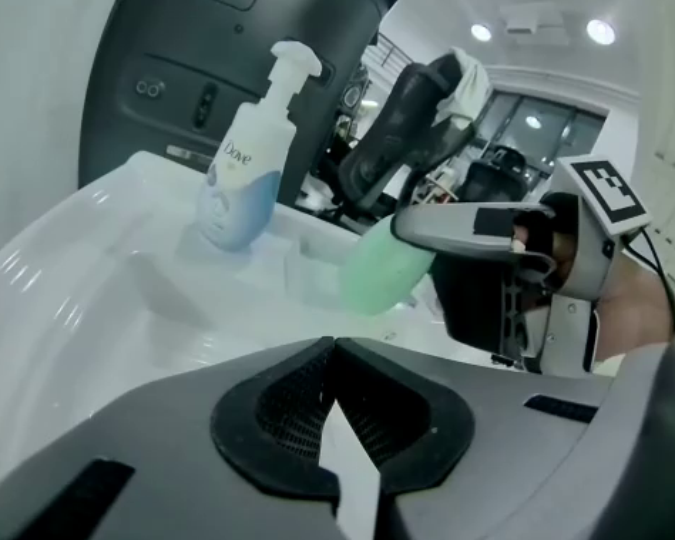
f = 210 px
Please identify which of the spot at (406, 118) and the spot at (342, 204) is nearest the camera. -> The spot at (406, 118).
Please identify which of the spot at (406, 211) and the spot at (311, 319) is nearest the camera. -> The spot at (406, 211).
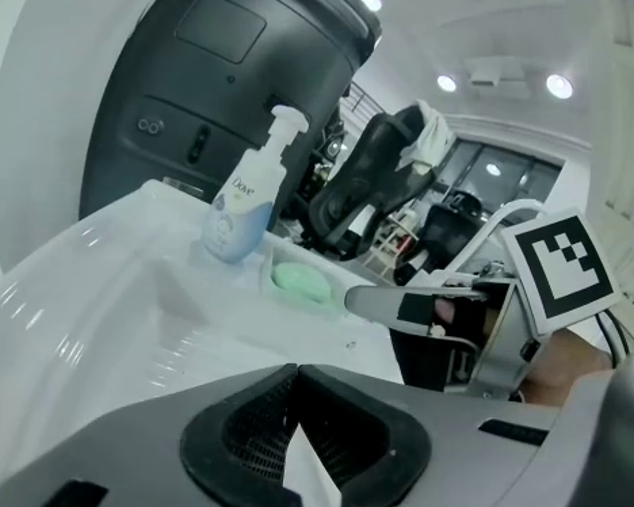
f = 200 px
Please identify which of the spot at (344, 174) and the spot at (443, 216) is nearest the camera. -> The spot at (344, 174).
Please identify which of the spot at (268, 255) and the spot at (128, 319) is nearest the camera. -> The spot at (128, 319).
